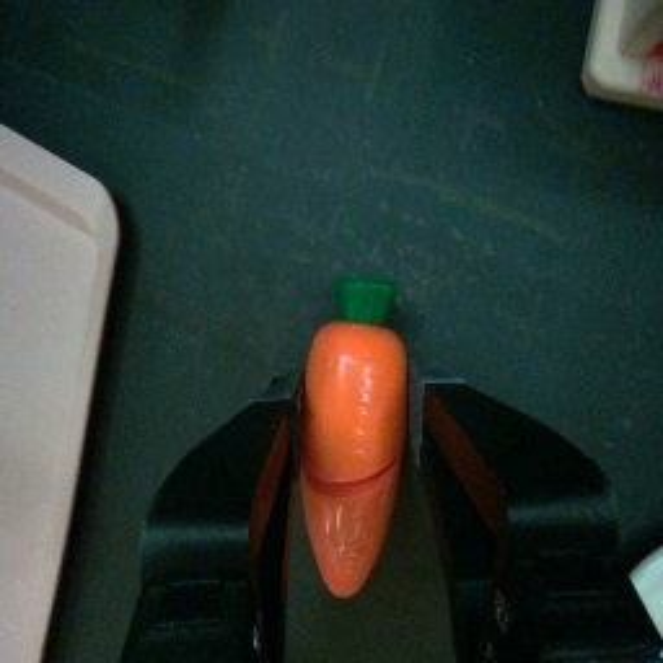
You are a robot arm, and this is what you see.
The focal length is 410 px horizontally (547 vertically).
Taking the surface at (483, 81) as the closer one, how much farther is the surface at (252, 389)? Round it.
1 inch
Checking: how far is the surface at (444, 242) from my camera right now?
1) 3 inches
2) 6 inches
2)
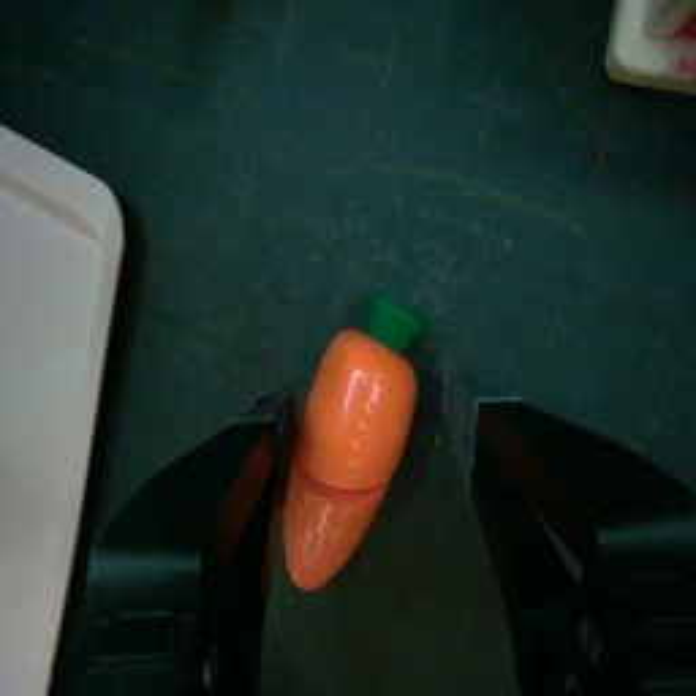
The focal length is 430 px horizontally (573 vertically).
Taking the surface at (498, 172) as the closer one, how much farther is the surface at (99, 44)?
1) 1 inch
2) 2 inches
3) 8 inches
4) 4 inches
1)
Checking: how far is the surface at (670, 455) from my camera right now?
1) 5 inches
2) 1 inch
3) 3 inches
1)
